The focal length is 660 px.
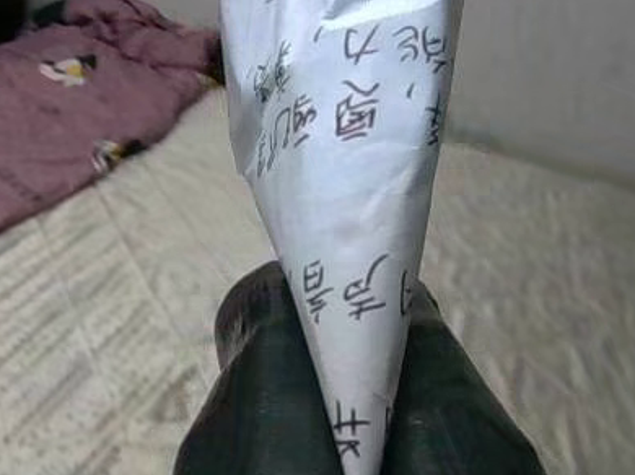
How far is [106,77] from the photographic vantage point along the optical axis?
124.7cm

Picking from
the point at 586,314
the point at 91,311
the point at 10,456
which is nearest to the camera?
the point at 10,456

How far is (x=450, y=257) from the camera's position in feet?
3.151

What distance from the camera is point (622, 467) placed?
0.667m

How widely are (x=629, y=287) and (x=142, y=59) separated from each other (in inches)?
39.19

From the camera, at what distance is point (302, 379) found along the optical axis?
6.3cm

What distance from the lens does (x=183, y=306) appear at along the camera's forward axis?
0.753 m

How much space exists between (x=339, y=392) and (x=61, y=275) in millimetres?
768

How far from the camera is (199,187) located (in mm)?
1011

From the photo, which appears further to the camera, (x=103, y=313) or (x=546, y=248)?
(x=546, y=248)

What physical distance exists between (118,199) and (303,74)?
2.986 feet

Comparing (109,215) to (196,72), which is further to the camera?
(196,72)

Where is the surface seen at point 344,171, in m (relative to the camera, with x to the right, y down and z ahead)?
(0.003, -0.007, 0.068)

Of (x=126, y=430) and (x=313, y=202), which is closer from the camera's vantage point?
(x=313, y=202)

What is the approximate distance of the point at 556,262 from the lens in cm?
101.1

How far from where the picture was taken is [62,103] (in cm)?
112.8

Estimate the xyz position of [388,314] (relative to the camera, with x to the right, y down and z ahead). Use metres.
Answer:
(0.007, 0.007, 0.063)

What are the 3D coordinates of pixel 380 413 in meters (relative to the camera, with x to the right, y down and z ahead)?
(0.006, 0.017, 0.062)

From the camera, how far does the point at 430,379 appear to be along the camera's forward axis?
2.55 inches

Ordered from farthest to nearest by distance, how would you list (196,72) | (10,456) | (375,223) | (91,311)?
(196,72) > (91,311) > (10,456) > (375,223)

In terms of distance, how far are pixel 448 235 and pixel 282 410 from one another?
0.980 m

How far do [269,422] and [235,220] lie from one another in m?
0.896
